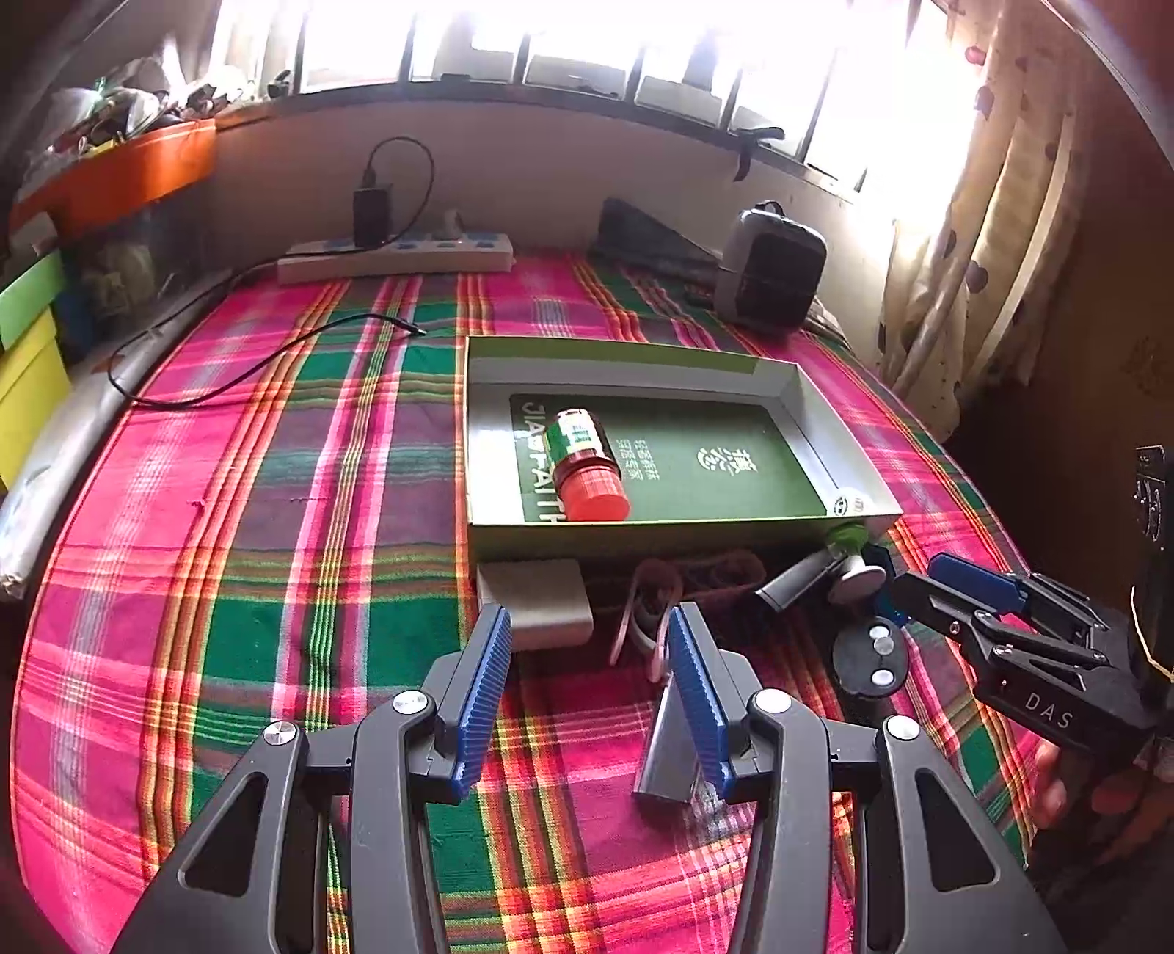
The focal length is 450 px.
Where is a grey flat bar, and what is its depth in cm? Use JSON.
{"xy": [672, 749], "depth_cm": 13.9}
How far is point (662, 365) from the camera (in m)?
0.293
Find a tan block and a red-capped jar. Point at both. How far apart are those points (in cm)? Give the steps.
Tan block: at (540, 599), depth ~ 16.1 cm
Red-capped jar: at (584, 467), depth ~ 20.4 cm
Gap across the image ~ 5.3 cm
Depth gap = 20.4 - 16.1 = 4.3 cm
Straight-line distance = sqrt(gap across the image**2 + depth gap**2) = sqrt(5.3**2 + 4.3**2) = 6.8 cm
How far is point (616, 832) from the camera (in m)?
0.123
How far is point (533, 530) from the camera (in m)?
0.165
